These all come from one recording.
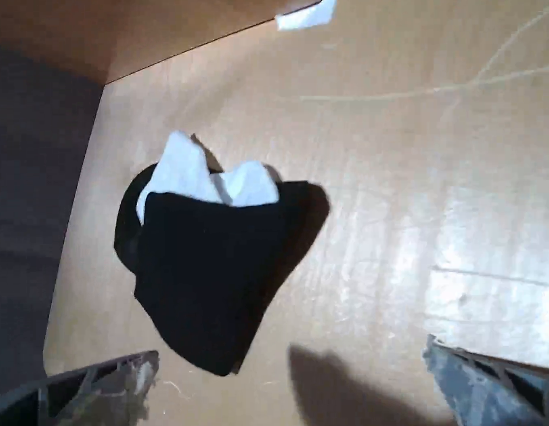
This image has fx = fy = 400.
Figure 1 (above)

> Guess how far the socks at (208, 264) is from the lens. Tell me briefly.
Somewhere near 7.9 inches.
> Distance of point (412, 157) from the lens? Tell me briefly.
About 5.3 inches.
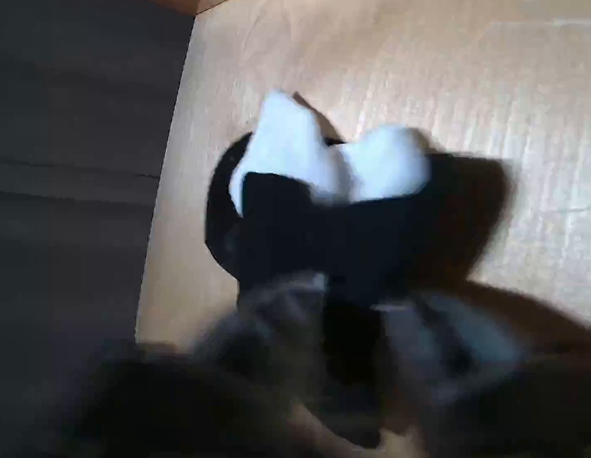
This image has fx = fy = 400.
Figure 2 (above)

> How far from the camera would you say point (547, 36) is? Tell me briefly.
The camera is 3.4 inches from point (547, 36).
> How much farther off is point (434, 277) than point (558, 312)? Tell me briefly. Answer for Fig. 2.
The gap is 1.2 inches.
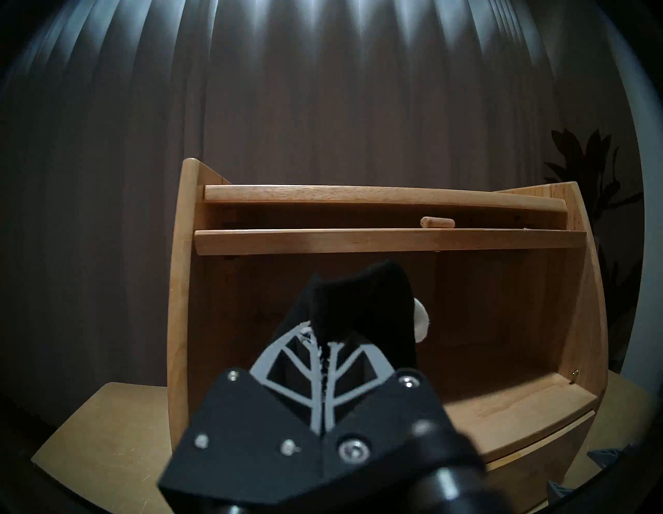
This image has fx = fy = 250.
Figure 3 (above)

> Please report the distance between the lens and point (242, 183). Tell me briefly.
Looks like 39.4 inches.
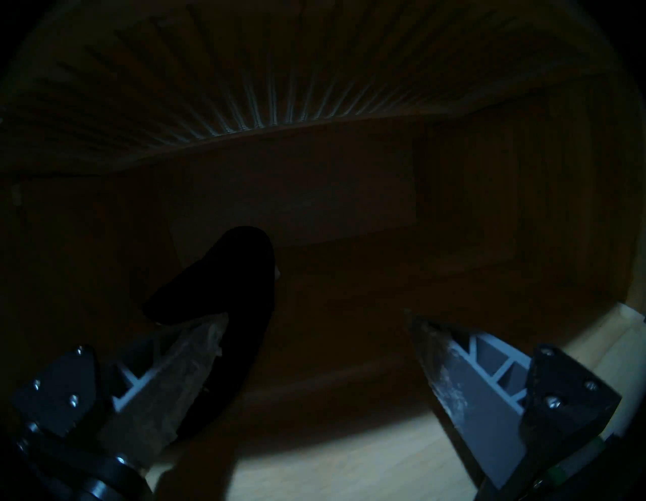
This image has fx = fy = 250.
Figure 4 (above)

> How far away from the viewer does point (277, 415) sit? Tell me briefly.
Approximately 4.1 inches.
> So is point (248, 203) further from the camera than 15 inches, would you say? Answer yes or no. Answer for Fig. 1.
no
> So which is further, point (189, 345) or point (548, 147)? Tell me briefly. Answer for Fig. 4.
That's point (548, 147).
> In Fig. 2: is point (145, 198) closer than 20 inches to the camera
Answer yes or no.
no
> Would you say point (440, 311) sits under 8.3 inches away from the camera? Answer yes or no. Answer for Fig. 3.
no
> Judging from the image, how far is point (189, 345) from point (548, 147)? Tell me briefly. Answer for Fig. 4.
Approximately 10.3 inches.
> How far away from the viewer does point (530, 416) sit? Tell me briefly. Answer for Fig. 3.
7.5 inches.
